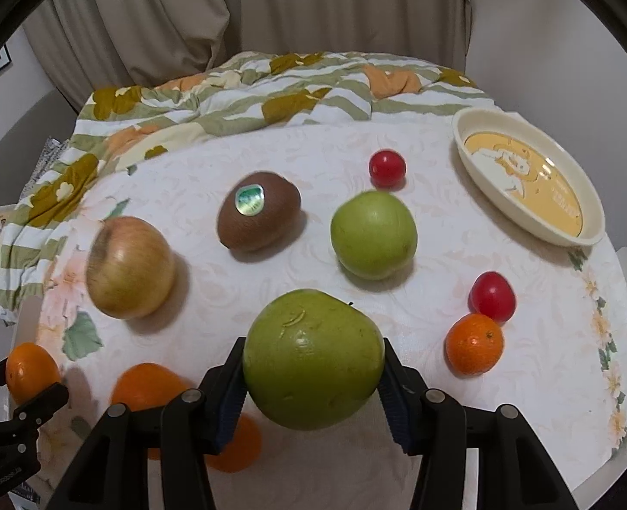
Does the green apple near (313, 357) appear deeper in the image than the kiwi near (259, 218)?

no

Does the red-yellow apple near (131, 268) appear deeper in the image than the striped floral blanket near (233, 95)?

no

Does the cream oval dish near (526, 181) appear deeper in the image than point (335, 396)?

yes

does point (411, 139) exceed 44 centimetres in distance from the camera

no

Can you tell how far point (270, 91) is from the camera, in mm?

about 726 millimetres

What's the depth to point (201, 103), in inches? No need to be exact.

about 28 inches

